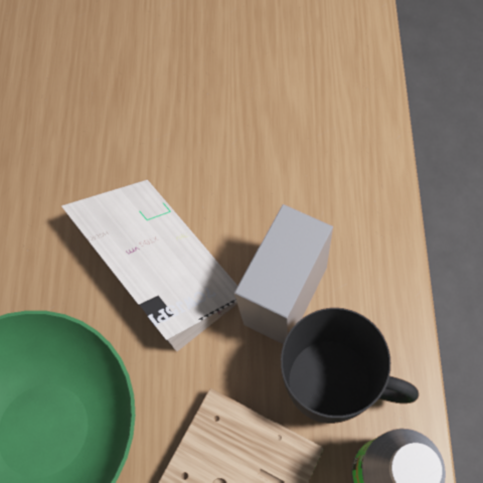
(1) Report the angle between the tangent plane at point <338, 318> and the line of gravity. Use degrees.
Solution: 1 deg
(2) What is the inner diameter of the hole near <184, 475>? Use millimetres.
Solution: 6 mm
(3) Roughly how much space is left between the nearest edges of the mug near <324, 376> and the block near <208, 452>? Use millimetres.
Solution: 16 mm
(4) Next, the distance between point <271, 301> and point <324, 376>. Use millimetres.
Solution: 116 mm
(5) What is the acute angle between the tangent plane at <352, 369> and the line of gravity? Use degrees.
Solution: 90 deg
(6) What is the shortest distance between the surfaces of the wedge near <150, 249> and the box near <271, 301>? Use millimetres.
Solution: 11 mm
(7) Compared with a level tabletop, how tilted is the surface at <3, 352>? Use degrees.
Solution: 51 deg
